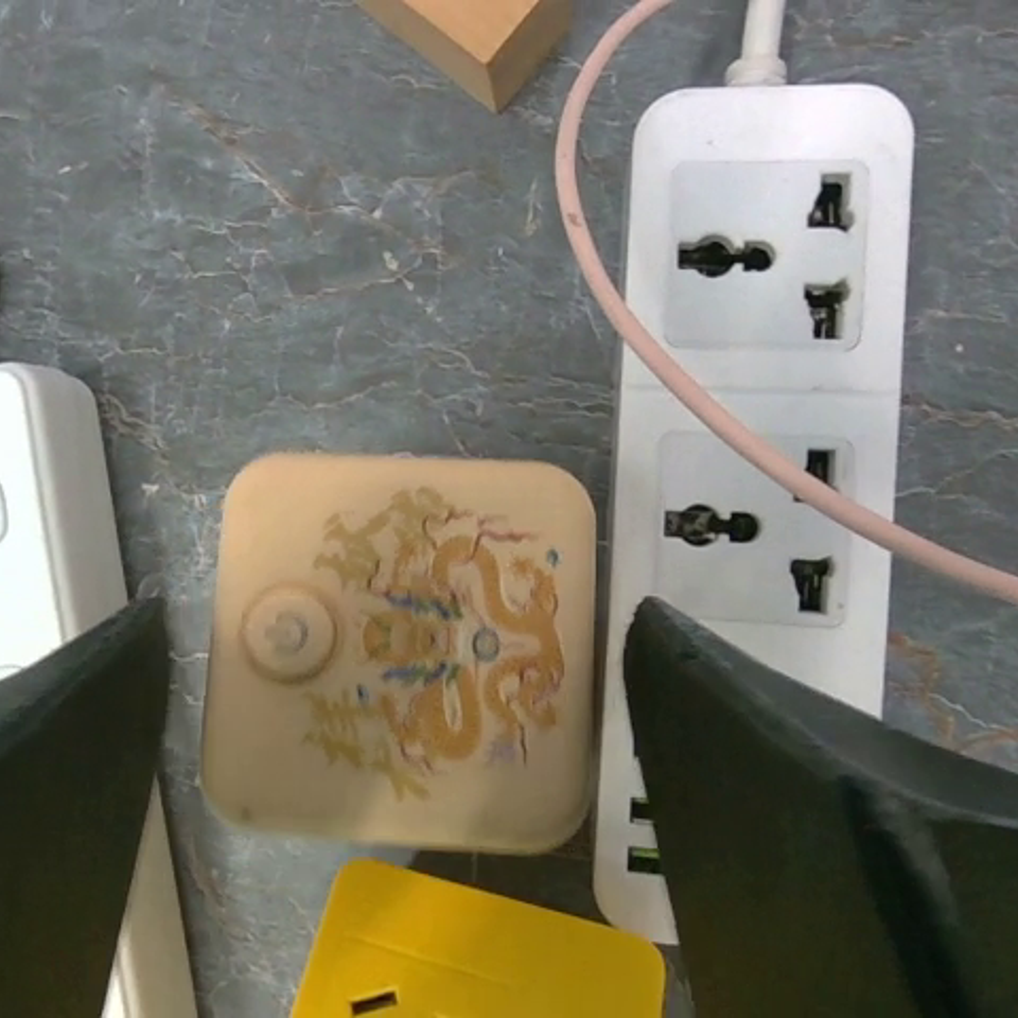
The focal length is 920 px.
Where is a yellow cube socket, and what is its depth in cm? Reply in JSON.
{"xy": [476, 957], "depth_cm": 15.4}
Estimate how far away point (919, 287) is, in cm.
18.8
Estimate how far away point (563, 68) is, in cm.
20.1
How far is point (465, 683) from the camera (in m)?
0.127
